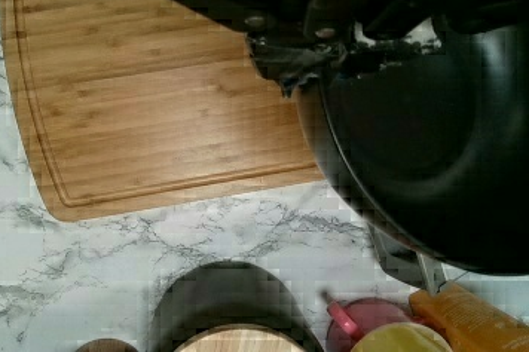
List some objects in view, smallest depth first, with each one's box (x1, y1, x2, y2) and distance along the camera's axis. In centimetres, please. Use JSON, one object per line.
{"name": "black plastic part", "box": [147, 261, 322, 352], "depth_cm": 39.9}
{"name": "orange bottle", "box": [410, 282, 529, 352], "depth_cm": 42.0}
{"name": "pink mug", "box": [327, 299, 423, 352], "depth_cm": 43.8}

